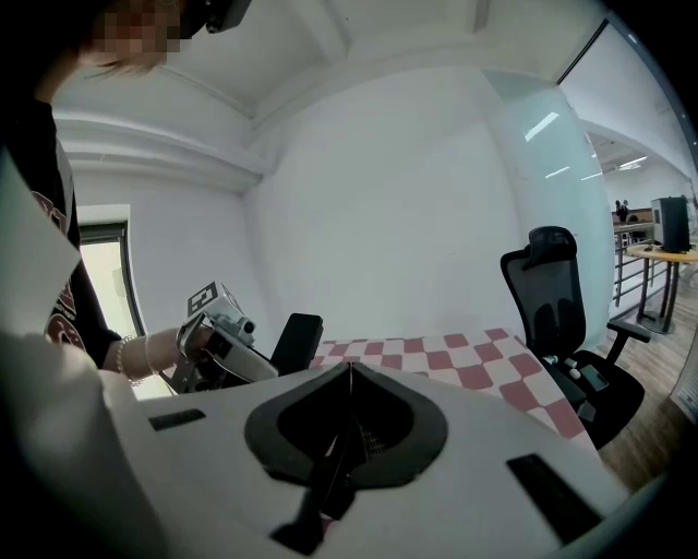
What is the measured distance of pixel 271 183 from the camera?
4.261ft

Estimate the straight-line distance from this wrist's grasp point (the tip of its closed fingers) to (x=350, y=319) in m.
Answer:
1.194

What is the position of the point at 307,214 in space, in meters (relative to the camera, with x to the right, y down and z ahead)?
(-0.354, -0.524, 1.226)

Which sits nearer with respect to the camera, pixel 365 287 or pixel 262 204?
pixel 365 287

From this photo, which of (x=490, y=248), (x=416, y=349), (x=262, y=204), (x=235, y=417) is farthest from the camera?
(x=262, y=204)

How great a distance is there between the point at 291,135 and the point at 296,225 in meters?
0.849

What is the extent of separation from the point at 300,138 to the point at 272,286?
1.375m

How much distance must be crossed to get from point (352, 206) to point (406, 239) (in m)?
0.430

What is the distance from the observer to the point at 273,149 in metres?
1.227

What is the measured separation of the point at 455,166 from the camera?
2.664ft

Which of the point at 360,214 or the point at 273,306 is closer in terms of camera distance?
the point at 360,214

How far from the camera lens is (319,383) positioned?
0.261 ft

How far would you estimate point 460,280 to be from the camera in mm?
946

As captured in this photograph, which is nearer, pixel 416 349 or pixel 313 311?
pixel 416 349

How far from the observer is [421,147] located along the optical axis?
85.2 centimetres

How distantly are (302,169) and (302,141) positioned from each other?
277 mm

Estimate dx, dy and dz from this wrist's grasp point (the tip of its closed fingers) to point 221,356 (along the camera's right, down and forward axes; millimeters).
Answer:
(-132, 28, 34)

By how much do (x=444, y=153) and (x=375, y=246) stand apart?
0.768 meters

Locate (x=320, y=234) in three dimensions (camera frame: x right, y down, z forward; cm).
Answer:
(-24.3, -35.7, 121.9)

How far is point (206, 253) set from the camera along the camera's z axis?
1.099m

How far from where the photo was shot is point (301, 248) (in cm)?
130.4

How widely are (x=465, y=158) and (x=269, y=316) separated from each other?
82.93 inches

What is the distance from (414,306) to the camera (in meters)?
1.081

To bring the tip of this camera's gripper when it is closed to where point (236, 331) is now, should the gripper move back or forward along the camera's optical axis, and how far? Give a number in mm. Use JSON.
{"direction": "forward", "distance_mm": 92}

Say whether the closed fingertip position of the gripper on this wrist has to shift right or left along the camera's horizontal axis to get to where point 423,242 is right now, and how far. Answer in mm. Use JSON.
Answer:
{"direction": "right", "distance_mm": 460}

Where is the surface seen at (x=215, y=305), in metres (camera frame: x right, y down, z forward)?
(-0.175, 0.031, 0.175)

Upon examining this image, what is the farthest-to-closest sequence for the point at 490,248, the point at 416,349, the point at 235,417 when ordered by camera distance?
the point at 490,248, the point at 416,349, the point at 235,417
